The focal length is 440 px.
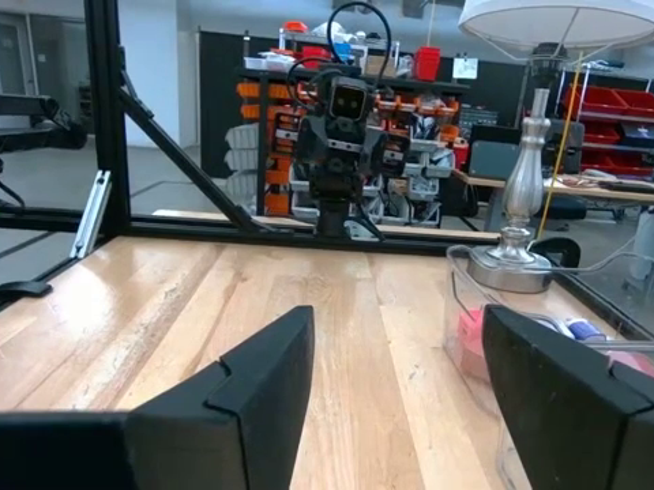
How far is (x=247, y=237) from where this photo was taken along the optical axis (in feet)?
2.463

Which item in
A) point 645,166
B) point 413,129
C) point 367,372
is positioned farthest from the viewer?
point 645,166

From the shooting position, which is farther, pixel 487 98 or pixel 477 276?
pixel 487 98

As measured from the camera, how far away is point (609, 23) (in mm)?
490

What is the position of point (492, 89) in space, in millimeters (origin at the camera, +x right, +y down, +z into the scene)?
(1610, -1516, 4174)

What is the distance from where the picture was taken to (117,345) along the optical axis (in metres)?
0.439

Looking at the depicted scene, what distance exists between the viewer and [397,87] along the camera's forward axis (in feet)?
7.323

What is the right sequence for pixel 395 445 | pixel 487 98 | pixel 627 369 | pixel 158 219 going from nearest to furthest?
pixel 627 369 → pixel 395 445 → pixel 158 219 → pixel 487 98

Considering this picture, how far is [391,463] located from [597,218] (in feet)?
13.815

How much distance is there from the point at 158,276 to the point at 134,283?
3.3cm

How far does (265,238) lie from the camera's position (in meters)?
0.753

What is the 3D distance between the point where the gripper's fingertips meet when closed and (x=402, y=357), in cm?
36.2

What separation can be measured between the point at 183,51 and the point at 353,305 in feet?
15.723

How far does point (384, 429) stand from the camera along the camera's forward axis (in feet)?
1.148

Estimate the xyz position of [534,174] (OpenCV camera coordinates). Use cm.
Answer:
(30.3, -10.2, 62.3)

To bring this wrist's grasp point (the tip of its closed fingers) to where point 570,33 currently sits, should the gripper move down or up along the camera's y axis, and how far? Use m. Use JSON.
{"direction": "up", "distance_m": 0.282}

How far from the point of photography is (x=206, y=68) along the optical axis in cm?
348.1

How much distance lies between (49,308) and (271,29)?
4504 mm

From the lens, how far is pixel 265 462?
0.070 metres

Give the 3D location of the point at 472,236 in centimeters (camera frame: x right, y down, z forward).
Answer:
(27.9, -1.7, 83.1)

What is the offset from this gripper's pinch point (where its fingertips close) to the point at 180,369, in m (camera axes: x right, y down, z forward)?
(-0.151, 0.095, 0.300)

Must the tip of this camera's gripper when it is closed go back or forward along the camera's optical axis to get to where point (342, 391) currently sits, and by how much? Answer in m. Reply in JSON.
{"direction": "forward", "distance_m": 0.284}

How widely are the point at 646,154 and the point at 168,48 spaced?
4.537 m

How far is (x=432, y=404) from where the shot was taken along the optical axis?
1.247 feet

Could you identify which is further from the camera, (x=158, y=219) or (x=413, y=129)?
(x=413, y=129)

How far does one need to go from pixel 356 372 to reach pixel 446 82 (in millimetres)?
2133

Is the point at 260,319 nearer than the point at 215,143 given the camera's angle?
Yes
